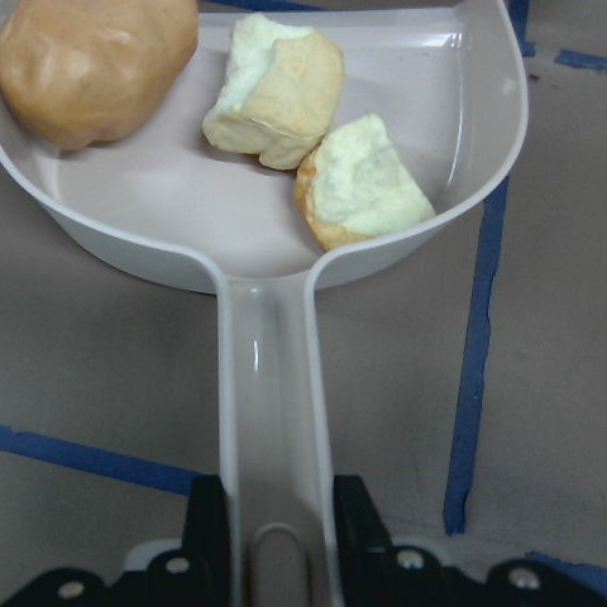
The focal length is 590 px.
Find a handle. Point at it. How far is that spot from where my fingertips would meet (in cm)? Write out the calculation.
Where the fingertips would meet: pixel (275, 516), depth: about 16.0 cm
Handle: pixel (275, 445), depth: about 14.0 cm
Forward = object depth - fingertip depth = 14.0 - 16.0 = -2.0 cm
Right of the fingertips: about -0.2 cm
Down from the fingertips: about -2.4 cm
Total distance = sqrt(forward^2 + right^2 + down^2) = sqrt((-2.0)^2 + (-0.2)^2 + (-2.4)^2) = 3.1 cm
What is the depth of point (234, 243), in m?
0.220
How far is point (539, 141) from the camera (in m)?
0.284
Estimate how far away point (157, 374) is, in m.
0.251
